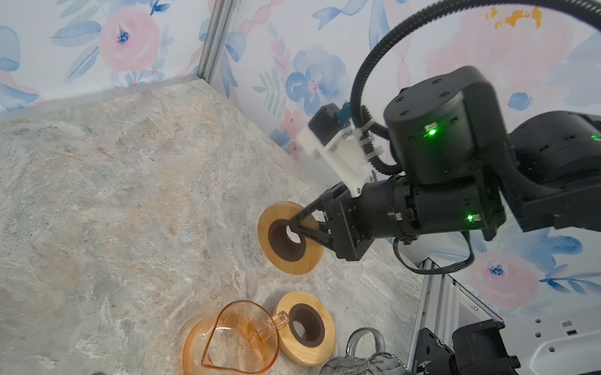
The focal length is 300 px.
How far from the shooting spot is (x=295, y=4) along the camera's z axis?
0.688 meters

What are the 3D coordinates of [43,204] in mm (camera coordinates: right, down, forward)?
(-346, 21, 352)

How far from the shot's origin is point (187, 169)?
535 mm

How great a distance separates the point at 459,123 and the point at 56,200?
0.470m

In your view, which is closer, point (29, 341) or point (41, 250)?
point (29, 341)

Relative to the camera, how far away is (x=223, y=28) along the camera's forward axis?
761 mm

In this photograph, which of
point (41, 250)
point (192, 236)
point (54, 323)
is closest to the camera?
point (54, 323)

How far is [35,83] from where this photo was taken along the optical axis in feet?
1.486

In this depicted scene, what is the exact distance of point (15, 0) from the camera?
0.378 metres

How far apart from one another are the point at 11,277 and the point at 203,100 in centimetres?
52.0

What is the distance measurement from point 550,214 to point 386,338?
14.03 inches

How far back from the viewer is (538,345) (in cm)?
39.0

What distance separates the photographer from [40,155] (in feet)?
1.297

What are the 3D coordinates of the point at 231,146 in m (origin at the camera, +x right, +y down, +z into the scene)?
(-0.157, -0.083, 0.649)

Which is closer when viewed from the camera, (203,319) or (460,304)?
(203,319)

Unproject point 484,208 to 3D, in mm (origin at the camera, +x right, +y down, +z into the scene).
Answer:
(147, 18, 267)

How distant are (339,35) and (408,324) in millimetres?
559

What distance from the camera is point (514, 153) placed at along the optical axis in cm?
25.4

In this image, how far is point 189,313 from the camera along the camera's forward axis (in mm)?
365

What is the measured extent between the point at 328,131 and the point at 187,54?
58.5 centimetres

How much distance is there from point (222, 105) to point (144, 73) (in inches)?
7.33

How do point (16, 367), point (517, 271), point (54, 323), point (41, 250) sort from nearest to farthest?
point (16, 367) < point (54, 323) < point (41, 250) < point (517, 271)

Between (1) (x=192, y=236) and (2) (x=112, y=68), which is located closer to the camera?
(1) (x=192, y=236)
